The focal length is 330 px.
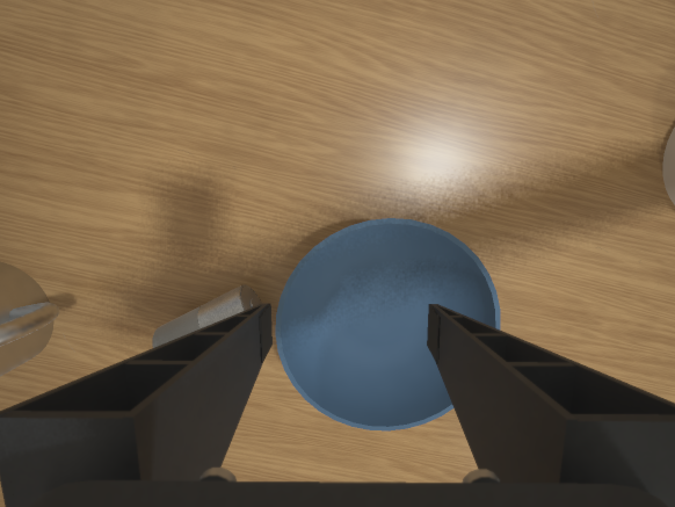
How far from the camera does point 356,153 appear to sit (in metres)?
0.21

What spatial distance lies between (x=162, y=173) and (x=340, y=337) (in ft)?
0.52

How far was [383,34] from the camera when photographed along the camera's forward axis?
0.20 meters

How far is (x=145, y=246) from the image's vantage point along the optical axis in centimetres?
22.3

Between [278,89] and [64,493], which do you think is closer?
[64,493]

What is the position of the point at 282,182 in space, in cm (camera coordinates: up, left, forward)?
(4.6, 3.5, 21.5)

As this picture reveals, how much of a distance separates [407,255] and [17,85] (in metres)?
0.26

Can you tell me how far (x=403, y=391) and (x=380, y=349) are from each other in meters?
0.03

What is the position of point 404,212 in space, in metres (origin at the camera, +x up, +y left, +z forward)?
(0.027, -0.045, 0.219)

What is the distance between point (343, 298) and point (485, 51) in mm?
179

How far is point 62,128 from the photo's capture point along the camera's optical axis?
0.21 m

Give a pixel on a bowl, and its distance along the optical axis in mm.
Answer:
(377, 320), 230 mm

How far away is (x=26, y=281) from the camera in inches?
8.72

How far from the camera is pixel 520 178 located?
0.21 m

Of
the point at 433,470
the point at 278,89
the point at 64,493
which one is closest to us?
the point at 64,493

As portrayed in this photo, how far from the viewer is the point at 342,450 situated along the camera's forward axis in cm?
25.5

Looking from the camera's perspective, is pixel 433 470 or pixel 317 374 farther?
pixel 433 470

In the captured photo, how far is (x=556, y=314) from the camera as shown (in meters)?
0.23
